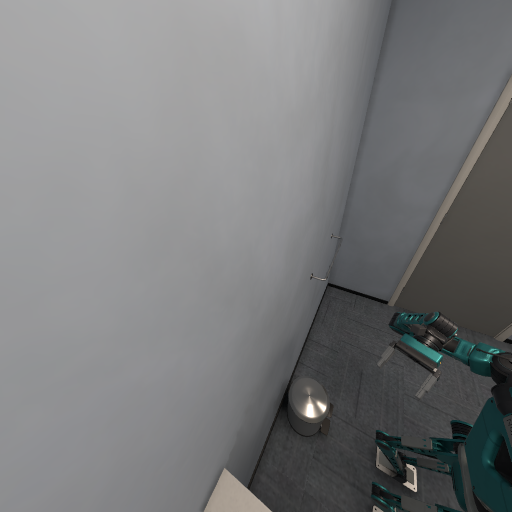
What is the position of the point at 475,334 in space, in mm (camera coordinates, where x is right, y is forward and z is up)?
(2057, 1818, -736)

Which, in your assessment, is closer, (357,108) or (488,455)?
(488,455)

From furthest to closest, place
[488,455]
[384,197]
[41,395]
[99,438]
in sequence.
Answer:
[384,197]
[488,455]
[99,438]
[41,395]

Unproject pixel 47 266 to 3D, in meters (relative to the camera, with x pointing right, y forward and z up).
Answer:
(-0.147, 0.136, -0.007)

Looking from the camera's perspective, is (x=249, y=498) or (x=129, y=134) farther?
(x=249, y=498)

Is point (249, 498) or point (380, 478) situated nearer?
point (249, 498)

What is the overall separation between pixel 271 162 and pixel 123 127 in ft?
0.891

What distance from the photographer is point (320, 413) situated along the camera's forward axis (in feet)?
3.720

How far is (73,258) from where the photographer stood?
14.8 cm

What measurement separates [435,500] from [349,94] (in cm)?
214.9

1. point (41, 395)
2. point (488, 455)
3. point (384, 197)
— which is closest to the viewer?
point (41, 395)

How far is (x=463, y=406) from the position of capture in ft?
4.621

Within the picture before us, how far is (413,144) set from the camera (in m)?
1.343

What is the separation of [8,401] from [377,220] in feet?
6.788

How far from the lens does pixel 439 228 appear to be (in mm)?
1534

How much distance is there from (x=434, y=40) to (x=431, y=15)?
0.111 meters

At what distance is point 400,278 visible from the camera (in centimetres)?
191.3

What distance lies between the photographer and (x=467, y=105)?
1138 mm

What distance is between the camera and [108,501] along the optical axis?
0.242 meters

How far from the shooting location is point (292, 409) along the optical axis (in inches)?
46.20

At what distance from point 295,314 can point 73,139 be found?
1038 mm

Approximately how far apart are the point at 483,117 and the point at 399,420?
6.597 ft

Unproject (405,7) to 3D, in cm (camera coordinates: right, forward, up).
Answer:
(81.9, 106.2, 136.1)
